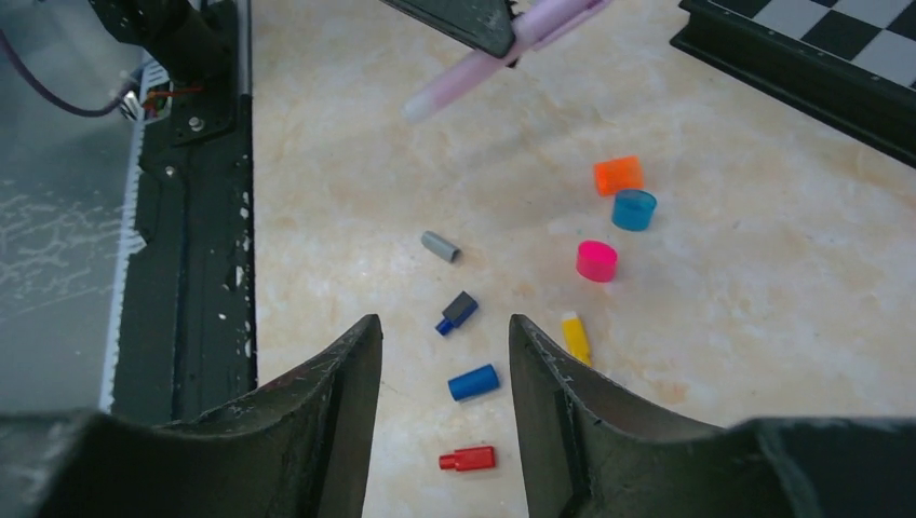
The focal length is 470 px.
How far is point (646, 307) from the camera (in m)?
0.310
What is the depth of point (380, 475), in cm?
30.3
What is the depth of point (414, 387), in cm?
32.1
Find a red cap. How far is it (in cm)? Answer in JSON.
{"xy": [469, 459], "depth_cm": 28.5}
